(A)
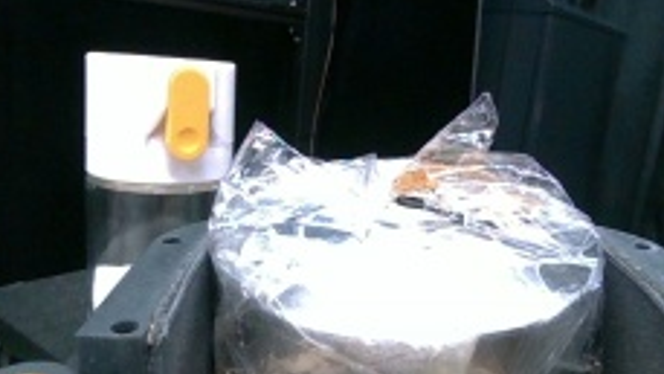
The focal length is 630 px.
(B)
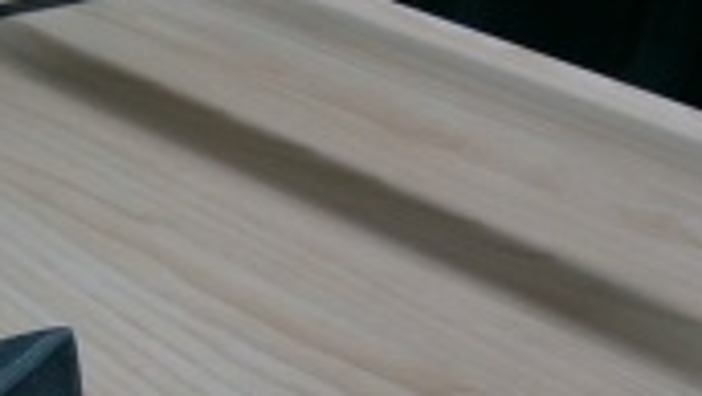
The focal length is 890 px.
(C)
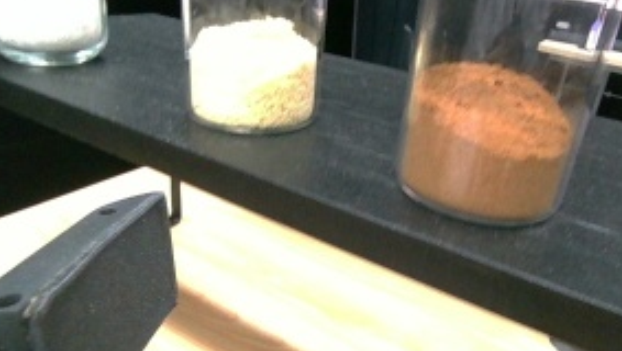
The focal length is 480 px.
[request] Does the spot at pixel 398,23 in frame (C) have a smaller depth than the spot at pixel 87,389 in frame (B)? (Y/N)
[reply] N
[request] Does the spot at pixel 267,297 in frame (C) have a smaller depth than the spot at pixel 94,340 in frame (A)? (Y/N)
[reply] N
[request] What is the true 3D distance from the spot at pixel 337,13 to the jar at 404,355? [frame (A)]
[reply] around 5.0 ft
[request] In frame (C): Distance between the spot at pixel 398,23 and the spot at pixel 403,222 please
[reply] around 4.8 ft
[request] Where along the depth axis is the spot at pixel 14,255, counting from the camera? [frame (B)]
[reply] around 1.0 ft
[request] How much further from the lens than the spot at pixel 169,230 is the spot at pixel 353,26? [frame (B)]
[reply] around 0.8 ft
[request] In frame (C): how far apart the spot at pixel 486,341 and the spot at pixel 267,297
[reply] around 0.6 ft
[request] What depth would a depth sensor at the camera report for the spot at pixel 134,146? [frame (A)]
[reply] around 0.8 ft
